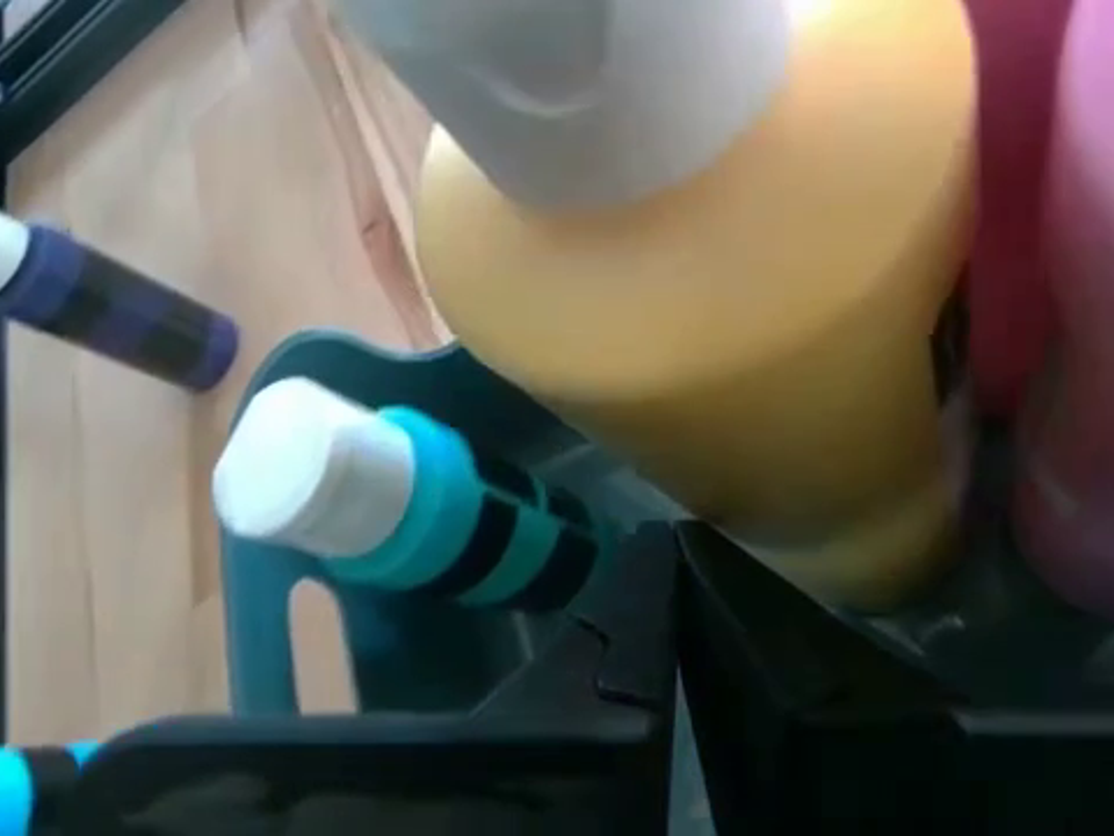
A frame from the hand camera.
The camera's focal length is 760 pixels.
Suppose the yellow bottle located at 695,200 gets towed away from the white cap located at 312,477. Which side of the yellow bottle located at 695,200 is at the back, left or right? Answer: left
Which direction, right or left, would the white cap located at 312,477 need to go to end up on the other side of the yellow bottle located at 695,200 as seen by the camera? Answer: right
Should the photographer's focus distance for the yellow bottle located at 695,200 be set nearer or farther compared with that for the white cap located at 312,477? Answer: nearer
